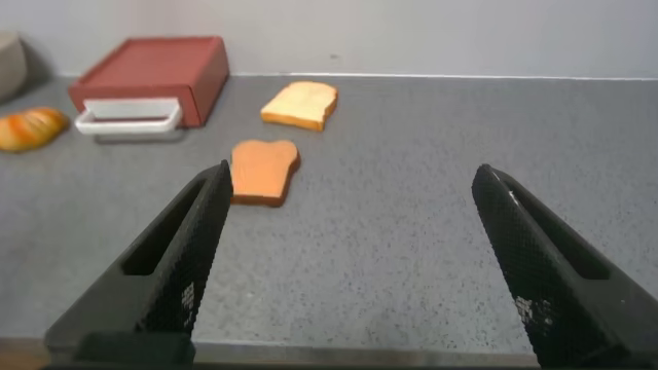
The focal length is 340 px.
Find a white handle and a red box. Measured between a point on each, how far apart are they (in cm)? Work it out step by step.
White handle: at (108, 109), depth ≈ 53.1 cm
Red box: at (162, 67), depth ≈ 57.7 cm
Difference across the image ≈ 10.6 cm
Depth difference = 57.7 − 53.1 = 4.6 cm
Distance = √(difference across the image² + depth difference²) = √(10.6² + 4.6²) = 11.6 cm
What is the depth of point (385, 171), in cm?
47.3
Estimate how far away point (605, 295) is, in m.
0.071
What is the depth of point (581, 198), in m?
0.423
